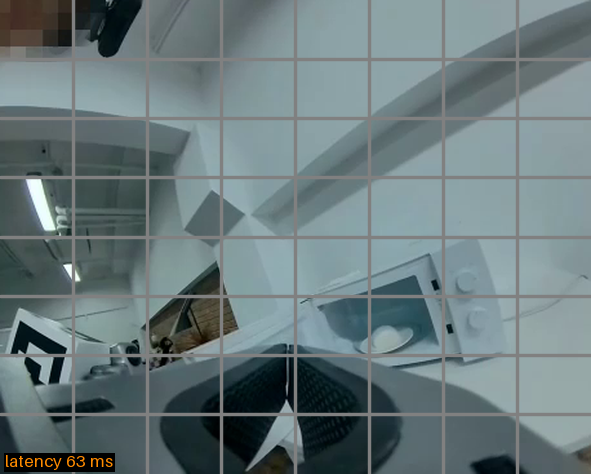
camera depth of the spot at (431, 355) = 34 cm.
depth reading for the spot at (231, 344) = 31 cm.
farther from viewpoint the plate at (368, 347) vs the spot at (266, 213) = The spot at (266, 213).
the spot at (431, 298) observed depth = 35 cm.
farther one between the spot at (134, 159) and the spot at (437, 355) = The spot at (134, 159).
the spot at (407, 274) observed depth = 39 cm.
